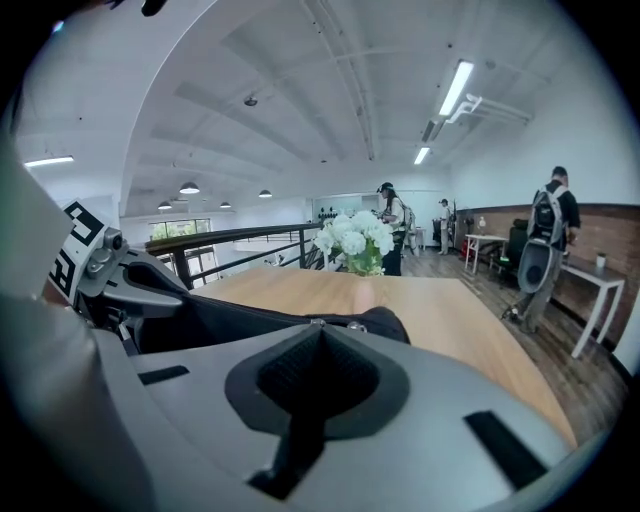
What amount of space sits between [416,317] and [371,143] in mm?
5021

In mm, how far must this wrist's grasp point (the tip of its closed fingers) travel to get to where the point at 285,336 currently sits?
27

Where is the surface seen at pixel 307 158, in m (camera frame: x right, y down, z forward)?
(-0.530, -3.446, 4.989)

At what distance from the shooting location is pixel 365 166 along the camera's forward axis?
5.157m

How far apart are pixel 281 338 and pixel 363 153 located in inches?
238.30

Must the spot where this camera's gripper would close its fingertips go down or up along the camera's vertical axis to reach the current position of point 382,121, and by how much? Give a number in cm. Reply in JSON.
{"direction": "up", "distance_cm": 324.8}

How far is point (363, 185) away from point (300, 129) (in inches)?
118.16

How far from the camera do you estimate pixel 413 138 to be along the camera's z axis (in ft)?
10.743

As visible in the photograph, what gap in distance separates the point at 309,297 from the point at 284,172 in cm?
618.0

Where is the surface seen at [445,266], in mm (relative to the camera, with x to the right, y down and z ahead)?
(2878, 326, 2936)

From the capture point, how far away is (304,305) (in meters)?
0.489

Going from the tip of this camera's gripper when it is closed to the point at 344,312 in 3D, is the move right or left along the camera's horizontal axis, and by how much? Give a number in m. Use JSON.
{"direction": "right", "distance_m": 0.075}

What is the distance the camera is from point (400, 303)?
453 millimetres

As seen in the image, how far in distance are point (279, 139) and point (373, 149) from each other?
2921mm

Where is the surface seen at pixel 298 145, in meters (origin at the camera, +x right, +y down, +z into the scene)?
(-0.744, -3.398, 4.171)

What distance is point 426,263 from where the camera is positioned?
330.4 cm

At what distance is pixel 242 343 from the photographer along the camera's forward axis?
0.067 metres

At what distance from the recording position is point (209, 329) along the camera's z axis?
141 mm

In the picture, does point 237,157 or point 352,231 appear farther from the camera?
point 237,157

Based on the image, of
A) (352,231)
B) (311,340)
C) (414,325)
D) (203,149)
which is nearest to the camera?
(311,340)

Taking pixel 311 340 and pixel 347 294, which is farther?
pixel 347 294

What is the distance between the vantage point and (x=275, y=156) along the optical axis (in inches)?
179.99

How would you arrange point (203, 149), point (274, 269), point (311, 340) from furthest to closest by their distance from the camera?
point (203, 149)
point (274, 269)
point (311, 340)

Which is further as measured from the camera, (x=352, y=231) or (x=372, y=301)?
(x=372, y=301)

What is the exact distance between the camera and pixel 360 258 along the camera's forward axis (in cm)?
30.2

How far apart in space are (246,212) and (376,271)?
635.3cm

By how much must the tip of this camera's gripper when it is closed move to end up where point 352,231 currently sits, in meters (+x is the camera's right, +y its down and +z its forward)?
(0.066, -0.094, 0.179)
